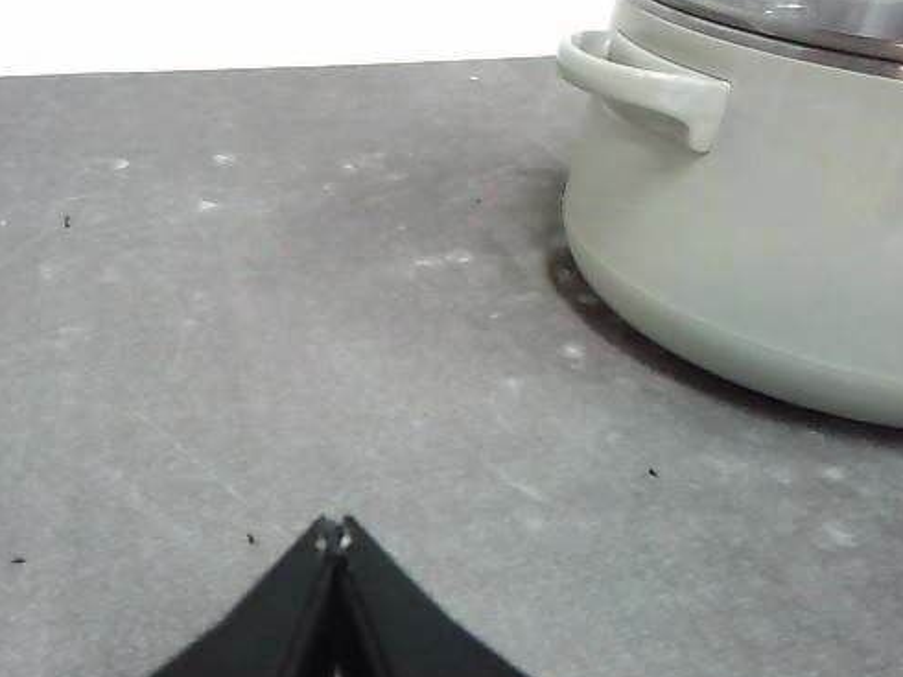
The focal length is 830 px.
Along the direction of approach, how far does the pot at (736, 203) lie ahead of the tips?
~18.0 centimetres
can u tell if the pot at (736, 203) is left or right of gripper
right
